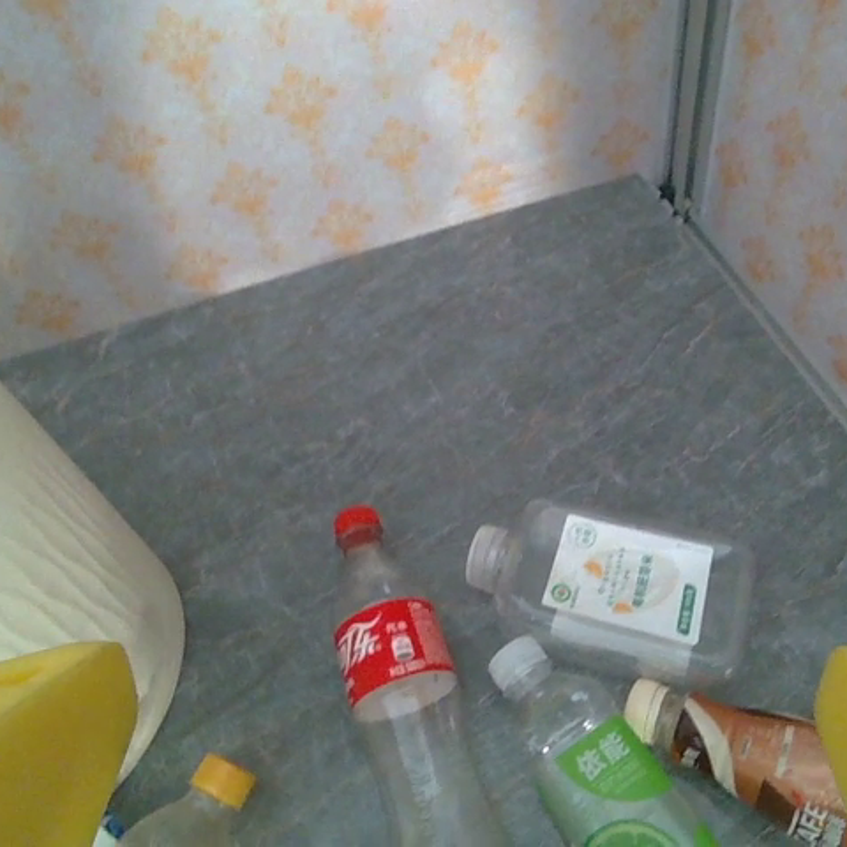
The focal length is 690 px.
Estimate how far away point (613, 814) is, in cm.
32.0
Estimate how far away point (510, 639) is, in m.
0.407
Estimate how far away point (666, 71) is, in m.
0.635
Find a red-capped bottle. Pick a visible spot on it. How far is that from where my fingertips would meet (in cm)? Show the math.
Where the fingertips would meet: pixel (477, 677), depth ≈ 9.3 cm
Red-capped bottle: pixel (399, 671), depth ≈ 36.9 cm
Forward = object depth - fingertip depth = 36.9 - 9.3 = 27.6 cm
Right of the fingertips ≈ -4.1 cm
Down from the fingertips ≈ 10.1 cm
Distance = sqrt(forward^2 + right^2 + down^2) = sqrt(27.6^2 + (-4.1)^2 + 10.1^2) = 29.7 cm
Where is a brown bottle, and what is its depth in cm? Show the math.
Location: (768, 757)
Edge pixels: (729, 790), (776, 716)
Size in the image = sqrt((776 - 729)^2 + (790 - 716)^2) = 88 px
Actual size ≈ 4.4 cm
Depth = focal length * actual size / size in the image = 690 * 4.4 / 88 = 34.5 cm
